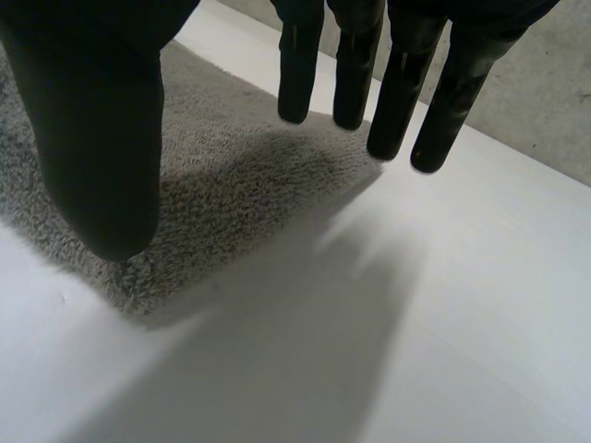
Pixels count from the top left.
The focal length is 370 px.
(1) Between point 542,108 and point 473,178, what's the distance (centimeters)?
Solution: approx 23.4 cm
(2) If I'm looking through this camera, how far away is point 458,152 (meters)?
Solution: Depth: 0.489 m.
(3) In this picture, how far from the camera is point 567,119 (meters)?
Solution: It's roughly 0.543 m from the lens.
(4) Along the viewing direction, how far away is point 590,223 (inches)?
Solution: It's 17.7 in away.
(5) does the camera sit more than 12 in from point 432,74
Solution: yes
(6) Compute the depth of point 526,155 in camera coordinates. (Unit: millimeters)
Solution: Close to 586 mm.
